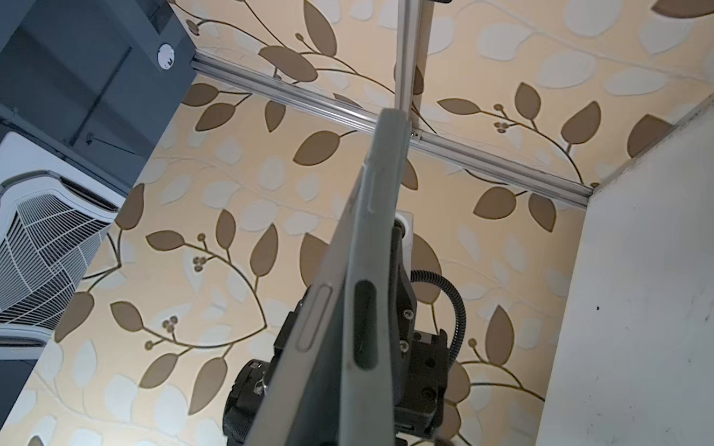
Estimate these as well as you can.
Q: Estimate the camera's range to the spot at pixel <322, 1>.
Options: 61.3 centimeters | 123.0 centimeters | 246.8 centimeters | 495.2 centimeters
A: 61.3 centimeters
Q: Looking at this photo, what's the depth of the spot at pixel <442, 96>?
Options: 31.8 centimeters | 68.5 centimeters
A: 68.5 centimeters
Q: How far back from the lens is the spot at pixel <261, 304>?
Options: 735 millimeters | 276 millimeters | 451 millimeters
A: 735 millimeters
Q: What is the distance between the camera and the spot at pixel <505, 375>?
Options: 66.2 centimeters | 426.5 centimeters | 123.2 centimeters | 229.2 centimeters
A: 66.2 centimeters
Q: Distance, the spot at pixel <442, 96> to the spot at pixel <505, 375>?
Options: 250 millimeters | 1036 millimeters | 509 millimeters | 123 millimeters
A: 509 millimeters
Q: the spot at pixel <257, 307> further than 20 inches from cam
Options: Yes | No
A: Yes
